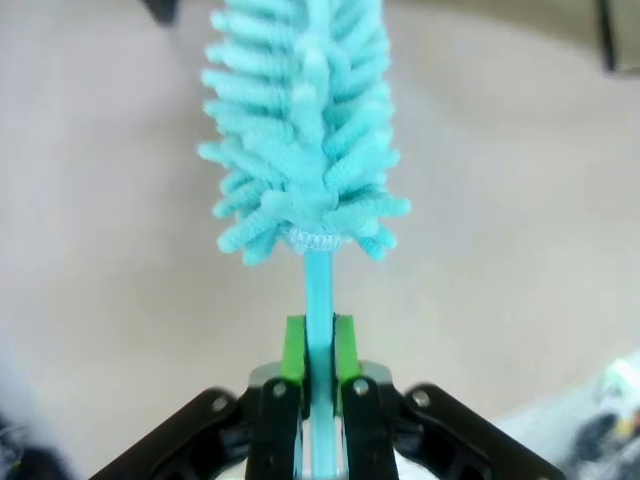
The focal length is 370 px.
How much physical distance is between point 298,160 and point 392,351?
0.753ft

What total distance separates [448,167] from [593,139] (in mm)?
181

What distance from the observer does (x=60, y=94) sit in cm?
19.3

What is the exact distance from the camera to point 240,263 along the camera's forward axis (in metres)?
0.253

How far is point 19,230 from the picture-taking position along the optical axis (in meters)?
0.210

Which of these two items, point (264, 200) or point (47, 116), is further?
point (47, 116)

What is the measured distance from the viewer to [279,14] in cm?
11.8

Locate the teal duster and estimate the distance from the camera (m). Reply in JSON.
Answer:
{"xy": [301, 128], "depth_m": 0.115}

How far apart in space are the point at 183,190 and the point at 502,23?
10.92 inches

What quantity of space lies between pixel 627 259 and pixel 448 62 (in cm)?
34.0

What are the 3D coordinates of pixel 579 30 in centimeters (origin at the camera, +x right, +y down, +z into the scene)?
(25.0, -20.5, 25.1)

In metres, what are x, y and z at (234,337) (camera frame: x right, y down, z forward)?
(-0.065, 0.073, 0.267)

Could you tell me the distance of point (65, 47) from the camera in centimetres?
18.4

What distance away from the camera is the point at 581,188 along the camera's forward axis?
29.6 cm

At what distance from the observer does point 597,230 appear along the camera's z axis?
12.43 inches

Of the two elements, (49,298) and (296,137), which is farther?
(49,298)

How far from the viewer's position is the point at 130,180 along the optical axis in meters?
0.221

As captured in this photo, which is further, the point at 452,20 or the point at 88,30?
the point at 452,20
